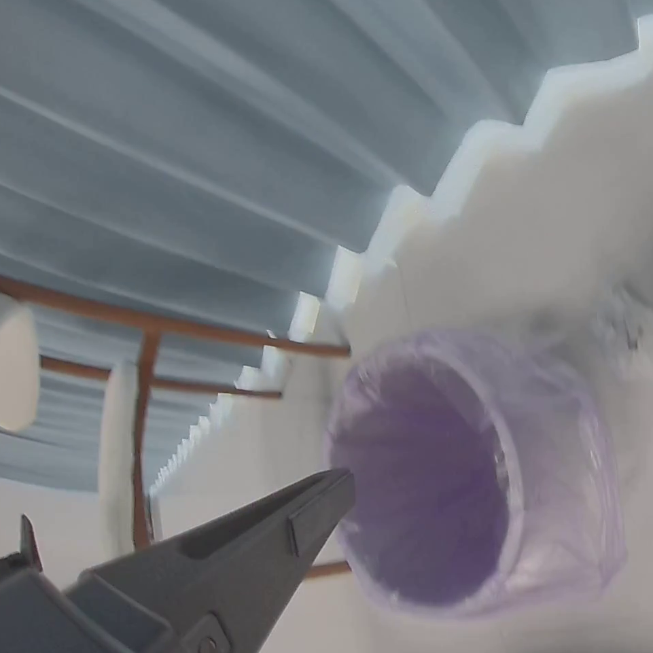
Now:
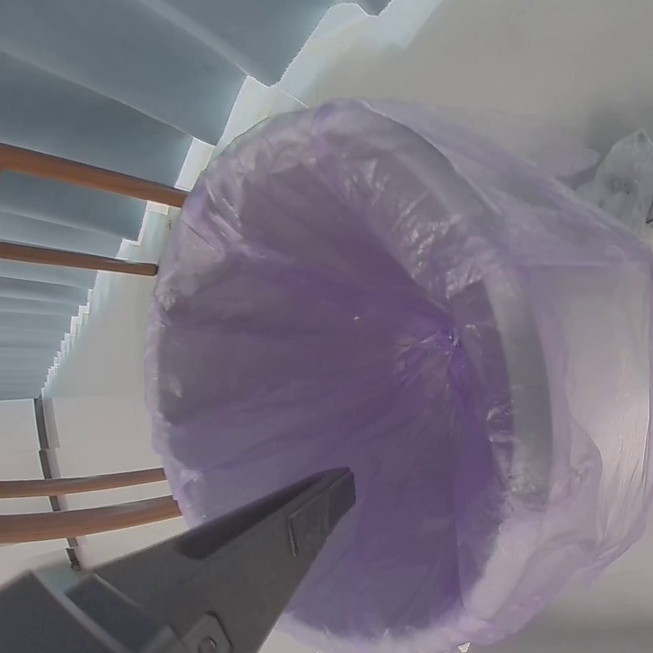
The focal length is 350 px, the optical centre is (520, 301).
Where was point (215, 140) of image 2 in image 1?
[321, 296]
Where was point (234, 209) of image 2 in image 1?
[376, 384]
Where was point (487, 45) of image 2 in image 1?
[514, 213]
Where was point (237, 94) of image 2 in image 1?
[334, 261]
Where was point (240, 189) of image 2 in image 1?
[377, 373]
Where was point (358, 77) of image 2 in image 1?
[426, 246]
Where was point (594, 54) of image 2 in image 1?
[590, 208]
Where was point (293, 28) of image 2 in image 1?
[371, 212]
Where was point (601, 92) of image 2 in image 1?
[599, 240]
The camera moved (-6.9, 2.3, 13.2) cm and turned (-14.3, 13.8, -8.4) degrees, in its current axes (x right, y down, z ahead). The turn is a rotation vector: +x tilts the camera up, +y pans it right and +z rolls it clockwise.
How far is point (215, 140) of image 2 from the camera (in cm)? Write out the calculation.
In image 1: (321, 296)
Lens distortion: too large to triangulate
Depth by eye: about 46.5 cm
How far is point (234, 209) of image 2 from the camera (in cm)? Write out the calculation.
In image 1: (376, 384)
Lens distortion: too large to triangulate
Depth by eye: about 12.7 cm
